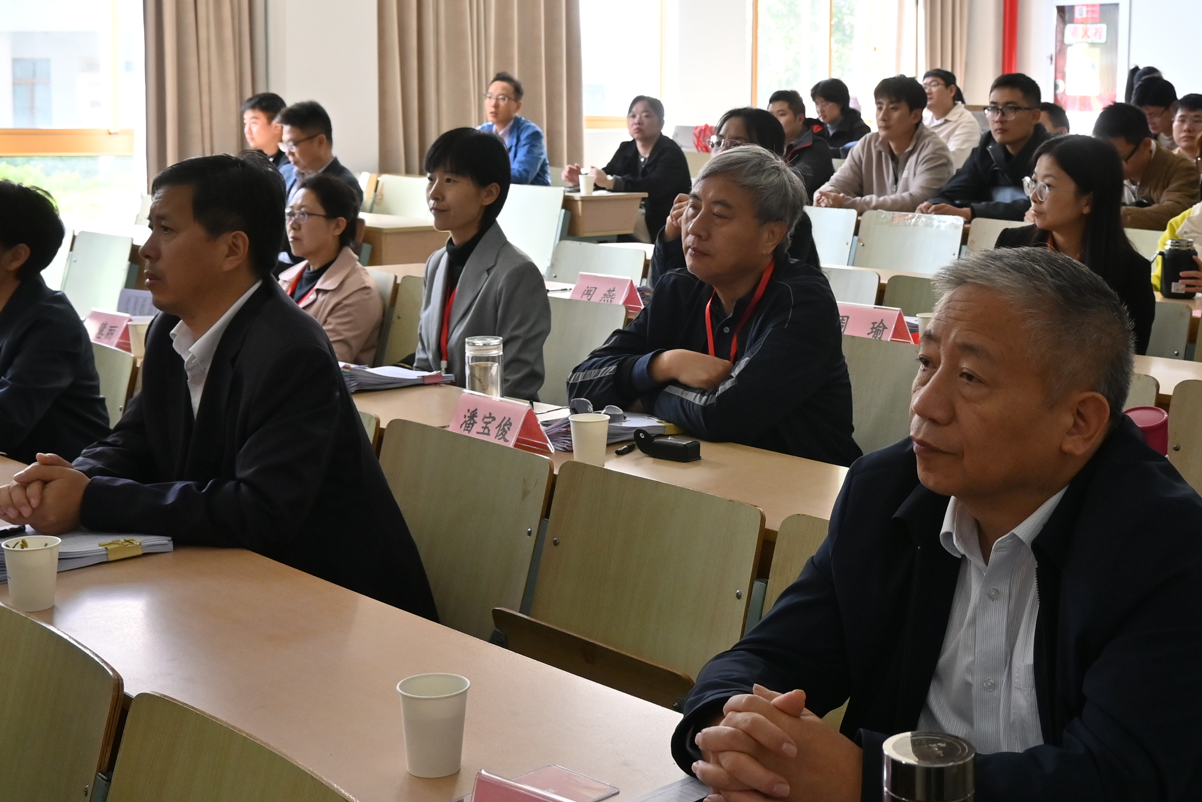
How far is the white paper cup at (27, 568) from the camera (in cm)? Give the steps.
Opposite edges: (32, 533), (32, 611)
True span ~ 9.9 cm
Apparent span = 611 - 533 = 78 px
Focal length ~ 1680 px
Distance = focal length * true span / apparent span = 1680 * 9.9 / 78 = 213.2 cm
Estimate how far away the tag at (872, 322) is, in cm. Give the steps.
Opposite edges: (839, 318), (912, 327)
True span ~ 18.0 cm
Apparent span = sqrt((912 - 839)**2 + (327 - 318)**2) = 74 px
Distance = focal length * true span / apparent span = 1680 * 18.0 / 74 = 408.6 cm
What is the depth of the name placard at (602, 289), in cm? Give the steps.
Opposite edges: (572, 287), (642, 302)
True span ~ 19.0 cm
Apparent span = sqrt((642 - 572)**2 + (302 - 287)**2) = 72 px
Distance = focal length * true span / apparent span = 1680 * 19.0 / 72 = 443.3 cm
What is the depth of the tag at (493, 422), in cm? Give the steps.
Opposite edges: (450, 422), (551, 447)
True span ~ 19.8 cm
Apparent span = sqrt((551 - 450)**2 + (447 - 422)**2) = 104 px
Distance = focal length * true span / apparent span = 1680 * 19.8 / 104 = 319.8 cm
